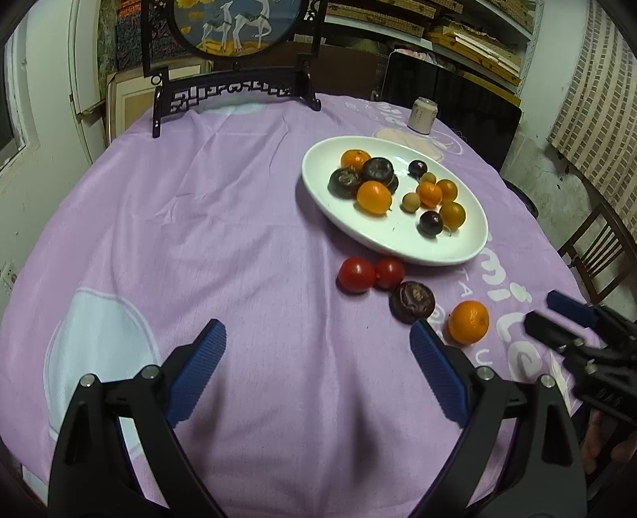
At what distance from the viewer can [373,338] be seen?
19.5 centimetres

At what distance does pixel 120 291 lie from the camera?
0.566ft

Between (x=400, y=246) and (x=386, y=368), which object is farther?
(x=400, y=246)

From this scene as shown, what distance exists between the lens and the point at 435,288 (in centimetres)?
23.7

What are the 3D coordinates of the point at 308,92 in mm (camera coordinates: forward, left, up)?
(516, 23, 407)

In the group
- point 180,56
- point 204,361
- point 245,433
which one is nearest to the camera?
point 204,361

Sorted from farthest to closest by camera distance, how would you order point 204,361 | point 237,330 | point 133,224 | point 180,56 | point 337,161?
point 180,56, point 337,161, point 133,224, point 237,330, point 204,361

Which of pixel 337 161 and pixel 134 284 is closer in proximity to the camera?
pixel 134 284

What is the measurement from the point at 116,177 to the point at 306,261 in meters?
0.324

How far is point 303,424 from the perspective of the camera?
5.62 inches

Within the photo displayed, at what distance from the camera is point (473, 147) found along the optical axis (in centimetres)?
119.8

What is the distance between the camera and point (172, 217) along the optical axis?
0.239 m

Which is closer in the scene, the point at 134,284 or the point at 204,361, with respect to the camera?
the point at 204,361

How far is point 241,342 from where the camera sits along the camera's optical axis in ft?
0.568

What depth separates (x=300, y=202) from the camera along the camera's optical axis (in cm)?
28.7

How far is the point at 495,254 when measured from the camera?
28.9 cm

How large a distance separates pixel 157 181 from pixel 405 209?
335 mm

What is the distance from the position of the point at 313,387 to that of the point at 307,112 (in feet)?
1.805

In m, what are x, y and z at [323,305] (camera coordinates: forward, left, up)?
(0.205, -0.005, -0.039)

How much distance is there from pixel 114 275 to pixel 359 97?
1315 mm

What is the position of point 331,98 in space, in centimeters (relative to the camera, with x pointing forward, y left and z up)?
(60.8, -3.7, 45.6)

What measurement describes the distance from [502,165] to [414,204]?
62.59 inches

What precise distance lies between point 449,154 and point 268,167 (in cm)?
41.6
